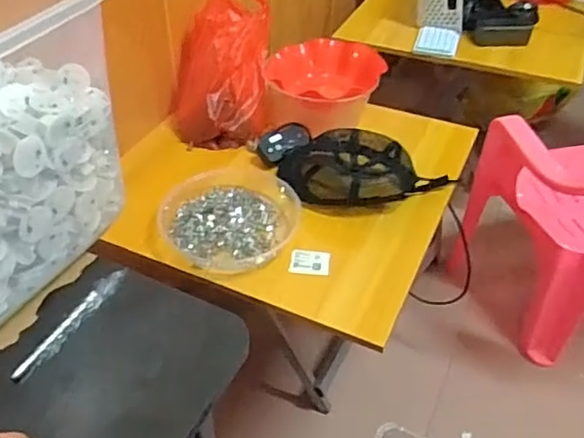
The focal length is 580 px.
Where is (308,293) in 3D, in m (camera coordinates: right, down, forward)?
(0.025, 0.111, 0.870)

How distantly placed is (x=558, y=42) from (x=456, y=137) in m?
0.582

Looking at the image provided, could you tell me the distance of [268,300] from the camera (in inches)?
33.62

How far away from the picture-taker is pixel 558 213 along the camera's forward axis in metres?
1.476

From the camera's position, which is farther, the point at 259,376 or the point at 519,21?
the point at 519,21

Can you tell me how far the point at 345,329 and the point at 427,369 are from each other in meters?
0.577

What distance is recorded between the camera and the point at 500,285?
5.689 feet

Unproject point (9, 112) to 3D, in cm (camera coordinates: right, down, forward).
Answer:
(-23.9, -9.0, 48.1)

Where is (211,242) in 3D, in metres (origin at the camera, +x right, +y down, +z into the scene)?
(-0.131, 0.038, 0.942)

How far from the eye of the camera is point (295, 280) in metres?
0.890

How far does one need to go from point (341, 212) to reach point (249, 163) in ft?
0.691

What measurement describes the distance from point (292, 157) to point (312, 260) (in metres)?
0.244

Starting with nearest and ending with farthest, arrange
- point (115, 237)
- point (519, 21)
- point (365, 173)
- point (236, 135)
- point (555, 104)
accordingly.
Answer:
point (115, 237), point (365, 173), point (236, 135), point (519, 21), point (555, 104)

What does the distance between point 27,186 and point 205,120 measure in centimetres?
70.3

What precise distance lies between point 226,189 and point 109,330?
0.534 m

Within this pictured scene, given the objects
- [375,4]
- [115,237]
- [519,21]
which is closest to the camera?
[115,237]

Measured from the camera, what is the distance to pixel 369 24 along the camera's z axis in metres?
1.707

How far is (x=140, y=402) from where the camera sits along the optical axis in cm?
47.4

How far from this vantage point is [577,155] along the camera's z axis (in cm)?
160.8

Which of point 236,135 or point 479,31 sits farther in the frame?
point 479,31

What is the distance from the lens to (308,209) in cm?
102.2

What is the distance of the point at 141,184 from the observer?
39.88 inches

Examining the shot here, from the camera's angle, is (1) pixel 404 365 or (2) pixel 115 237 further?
(1) pixel 404 365
